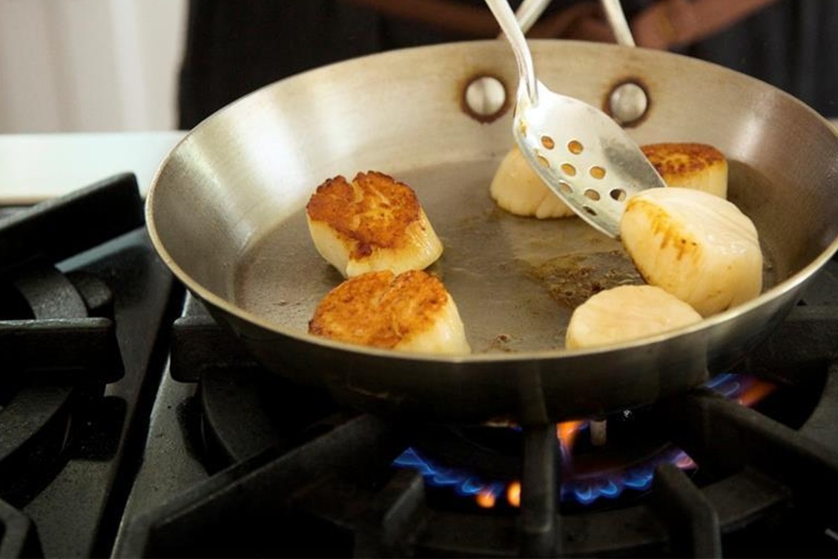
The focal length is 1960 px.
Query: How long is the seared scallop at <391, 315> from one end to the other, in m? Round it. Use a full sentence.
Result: In the real world, the longest dimension of the seared scallop at <391, 315> is about 0.05 m.
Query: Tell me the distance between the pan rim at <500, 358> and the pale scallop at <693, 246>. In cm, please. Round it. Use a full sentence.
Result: A string stretched from the pan rim at <500, 358> to the pale scallop at <693, 246> would measure 11 cm.
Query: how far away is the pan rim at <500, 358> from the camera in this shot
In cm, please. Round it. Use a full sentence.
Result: Seen from the camera, the pan rim at <500, 358> lies at a depth of 60 cm.
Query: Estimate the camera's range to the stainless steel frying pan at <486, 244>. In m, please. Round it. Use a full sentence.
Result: The stainless steel frying pan at <486, 244> appears at a camera distance of 0.77 m.
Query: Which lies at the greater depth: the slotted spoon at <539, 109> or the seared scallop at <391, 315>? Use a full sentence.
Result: Of the slotted spoon at <539, 109> and the seared scallop at <391, 315>, the camera is farther from the slotted spoon.
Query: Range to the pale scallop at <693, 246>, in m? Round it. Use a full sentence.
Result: The z-distance from the camera to the pale scallop at <693, 246> is 0.69 m.
